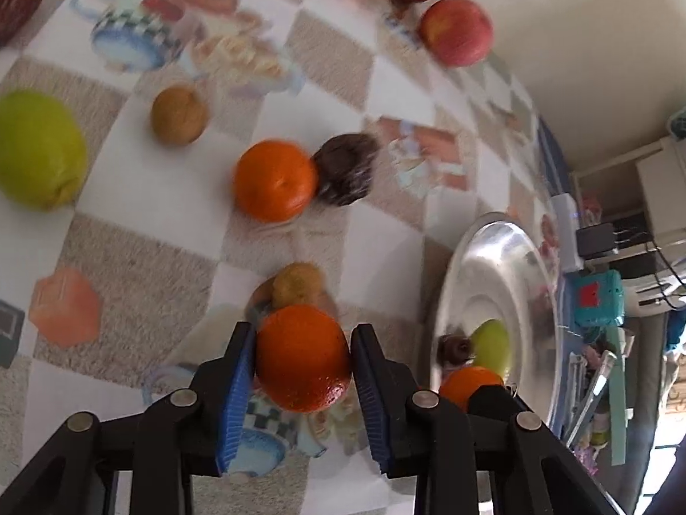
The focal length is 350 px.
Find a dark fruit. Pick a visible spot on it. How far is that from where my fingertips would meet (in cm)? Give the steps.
Where the fingertips would meet: pixel (298, 330), depth ≈ 13.1 cm
Dark fruit: pixel (346, 157), depth ≈ 16.3 cm
Forward = object depth - fingertip depth = 16.3 - 13.1 = 3.2 cm
Right of the fingertips ≈ 2.2 cm
Down from the fingertips ≈ -7.3 cm
Total distance = sqrt(forward^2 + right^2 + down^2) = sqrt(3.2^2 + 2.2^2 + (-7.3)^2) = 8.3 cm
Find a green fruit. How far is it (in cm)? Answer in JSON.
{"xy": [31, 137], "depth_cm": 8.7}
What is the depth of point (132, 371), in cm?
12.1
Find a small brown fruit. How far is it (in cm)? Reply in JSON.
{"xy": [178, 111], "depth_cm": 13.3}
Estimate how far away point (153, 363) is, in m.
0.13
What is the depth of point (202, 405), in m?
0.07
